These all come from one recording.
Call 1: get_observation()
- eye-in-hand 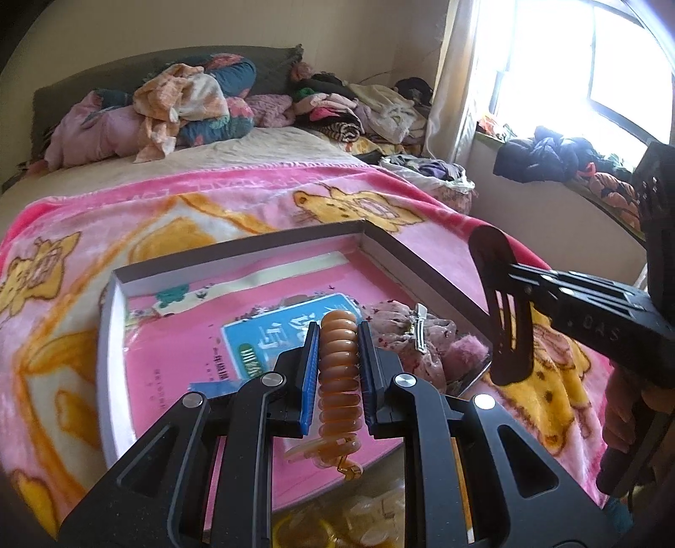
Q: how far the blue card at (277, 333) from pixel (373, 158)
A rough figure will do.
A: Around 148 cm.
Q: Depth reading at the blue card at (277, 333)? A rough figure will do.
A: Maybe 21 cm.
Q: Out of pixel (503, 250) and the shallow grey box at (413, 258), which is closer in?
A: Looks like pixel (503, 250).
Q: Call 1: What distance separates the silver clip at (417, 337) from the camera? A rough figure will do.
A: Around 19 cm.
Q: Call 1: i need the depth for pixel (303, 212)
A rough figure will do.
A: It's roughly 42 cm from the lens.
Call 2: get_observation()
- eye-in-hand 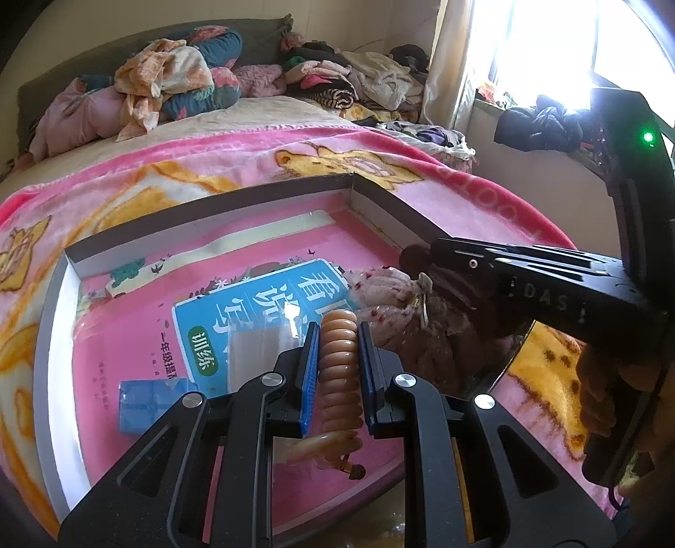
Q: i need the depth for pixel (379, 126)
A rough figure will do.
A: Somewhere near 128 cm.
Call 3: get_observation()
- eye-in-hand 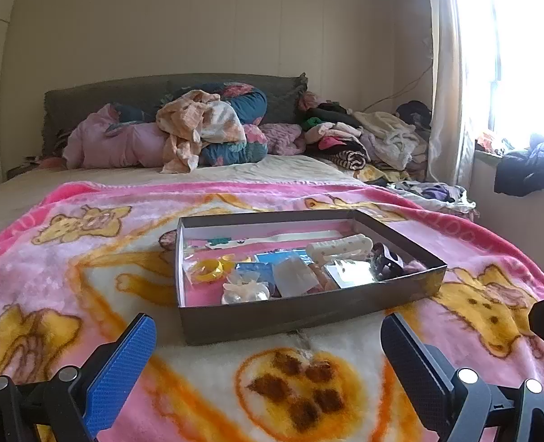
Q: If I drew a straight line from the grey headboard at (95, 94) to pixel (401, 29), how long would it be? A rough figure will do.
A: I get 272 cm.
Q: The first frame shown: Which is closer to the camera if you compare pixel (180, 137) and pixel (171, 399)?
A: Closer: pixel (171, 399)
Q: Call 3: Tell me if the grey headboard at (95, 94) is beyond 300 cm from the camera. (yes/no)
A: No.
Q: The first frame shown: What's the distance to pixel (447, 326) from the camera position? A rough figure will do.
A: Approximately 21 cm.
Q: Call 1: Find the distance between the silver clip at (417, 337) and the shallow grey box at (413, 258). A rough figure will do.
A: That's roughly 12 cm.
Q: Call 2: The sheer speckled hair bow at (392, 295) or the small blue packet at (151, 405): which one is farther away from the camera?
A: Probably the sheer speckled hair bow.
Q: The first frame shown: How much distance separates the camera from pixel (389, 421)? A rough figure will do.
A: 7 cm from the camera.
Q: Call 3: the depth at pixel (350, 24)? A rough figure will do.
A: I'd estimate 207 cm.
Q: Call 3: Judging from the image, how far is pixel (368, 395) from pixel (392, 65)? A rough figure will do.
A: Estimated: 290 cm.
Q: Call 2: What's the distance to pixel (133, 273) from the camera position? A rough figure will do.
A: The camera is 17 cm from pixel (133, 273).
